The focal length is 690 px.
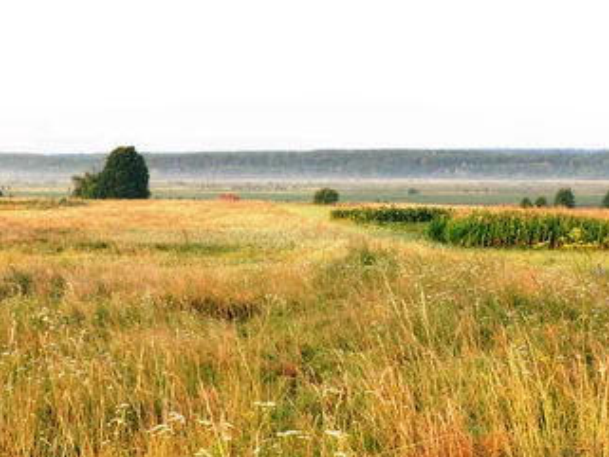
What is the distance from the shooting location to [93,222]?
41.4 metres

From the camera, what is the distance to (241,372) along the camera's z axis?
7403 millimetres

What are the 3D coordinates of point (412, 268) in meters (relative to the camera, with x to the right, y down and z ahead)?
(2.37, 0.91, 15.91)

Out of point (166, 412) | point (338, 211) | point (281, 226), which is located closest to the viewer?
point (166, 412)

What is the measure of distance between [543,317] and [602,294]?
1.59 m

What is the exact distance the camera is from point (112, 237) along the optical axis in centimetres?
3040

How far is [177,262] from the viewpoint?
20634 mm

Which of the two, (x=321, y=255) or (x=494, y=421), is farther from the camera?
(x=321, y=255)

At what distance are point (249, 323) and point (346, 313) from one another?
160 centimetres

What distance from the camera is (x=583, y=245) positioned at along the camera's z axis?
2804cm

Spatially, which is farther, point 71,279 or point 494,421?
point 71,279

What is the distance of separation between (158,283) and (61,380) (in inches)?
300

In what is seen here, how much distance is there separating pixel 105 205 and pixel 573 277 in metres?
60.2

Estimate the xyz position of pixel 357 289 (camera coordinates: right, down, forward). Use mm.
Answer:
(1014, 1207, 13796)

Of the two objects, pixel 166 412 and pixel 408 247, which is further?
pixel 408 247

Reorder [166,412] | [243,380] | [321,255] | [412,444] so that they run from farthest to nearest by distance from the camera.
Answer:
[321,255], [243,380], [166,412], [412,444]

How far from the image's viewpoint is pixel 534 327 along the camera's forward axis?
388 inches

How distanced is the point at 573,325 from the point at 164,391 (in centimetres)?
628

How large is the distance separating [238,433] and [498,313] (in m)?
7.29

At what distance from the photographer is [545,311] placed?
446 inches

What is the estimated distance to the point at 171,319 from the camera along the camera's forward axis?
34.0 feet

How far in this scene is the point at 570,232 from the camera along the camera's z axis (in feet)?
101

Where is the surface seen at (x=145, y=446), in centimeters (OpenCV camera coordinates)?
(-120, 165, 501)
